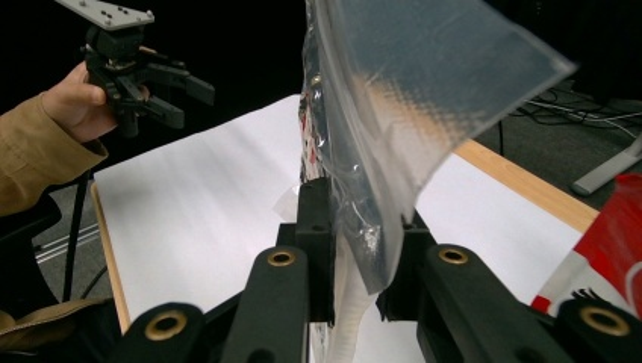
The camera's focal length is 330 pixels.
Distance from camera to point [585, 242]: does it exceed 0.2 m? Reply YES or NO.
YES

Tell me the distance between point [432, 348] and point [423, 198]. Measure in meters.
0.416 m

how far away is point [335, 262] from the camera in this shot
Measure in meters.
0.081 m

